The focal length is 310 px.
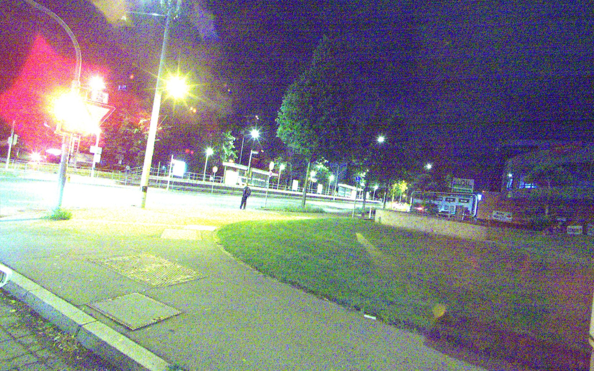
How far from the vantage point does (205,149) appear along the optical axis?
178 ft

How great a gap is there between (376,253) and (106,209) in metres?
10.6

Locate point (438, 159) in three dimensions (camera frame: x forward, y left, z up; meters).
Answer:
(70.36, -32.34, 7.48)

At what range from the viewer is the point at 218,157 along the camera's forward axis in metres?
55.4

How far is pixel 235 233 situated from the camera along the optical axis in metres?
8.30

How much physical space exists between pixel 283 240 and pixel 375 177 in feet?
106

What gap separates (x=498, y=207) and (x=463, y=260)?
6034 cm

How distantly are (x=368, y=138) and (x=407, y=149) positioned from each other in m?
11.7

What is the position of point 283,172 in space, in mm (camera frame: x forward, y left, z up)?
(72976, 3602, 4874)

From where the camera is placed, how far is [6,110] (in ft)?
134

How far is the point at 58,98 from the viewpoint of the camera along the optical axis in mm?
42662

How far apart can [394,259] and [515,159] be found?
186ft

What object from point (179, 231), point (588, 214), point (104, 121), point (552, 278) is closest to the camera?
point (552, 278)

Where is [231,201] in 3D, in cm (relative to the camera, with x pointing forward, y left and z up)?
(2711, 596, -64)

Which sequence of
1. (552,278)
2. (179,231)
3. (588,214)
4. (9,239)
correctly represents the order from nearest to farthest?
(552,278) < (179,231) < (9,239) < (588,214)

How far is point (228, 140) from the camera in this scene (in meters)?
56.0

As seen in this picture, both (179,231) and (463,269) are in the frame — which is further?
(179,231)

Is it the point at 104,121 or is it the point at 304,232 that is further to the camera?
the point at 104,121

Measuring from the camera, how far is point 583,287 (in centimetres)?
495

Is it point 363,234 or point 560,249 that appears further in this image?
point 560,249

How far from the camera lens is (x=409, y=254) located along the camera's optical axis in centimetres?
592

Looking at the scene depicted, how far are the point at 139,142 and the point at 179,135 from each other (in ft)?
84.6

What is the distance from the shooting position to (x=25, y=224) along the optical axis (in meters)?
7.12
